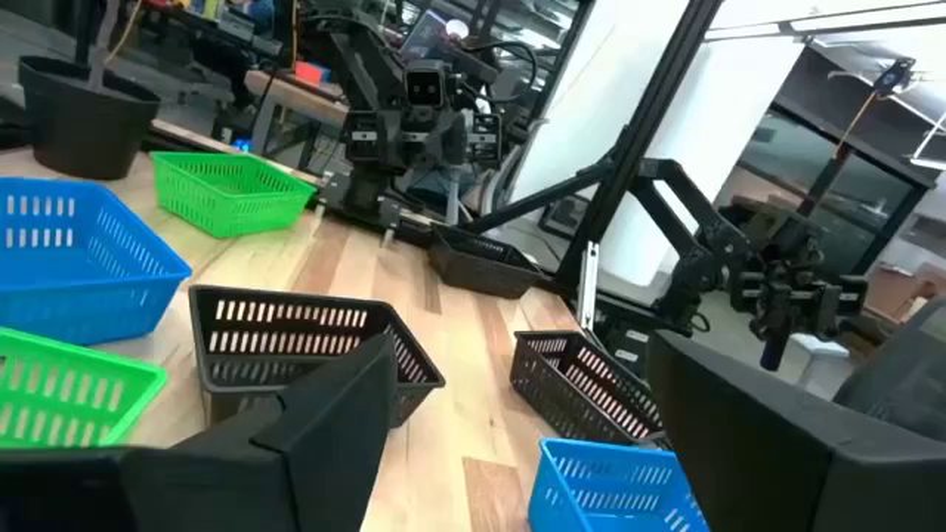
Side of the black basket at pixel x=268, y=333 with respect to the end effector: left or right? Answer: left
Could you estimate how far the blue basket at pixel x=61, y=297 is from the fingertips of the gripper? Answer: approx. 30.2 centimeters
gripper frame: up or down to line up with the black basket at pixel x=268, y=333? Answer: down
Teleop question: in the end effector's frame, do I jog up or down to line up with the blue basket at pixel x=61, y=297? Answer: down
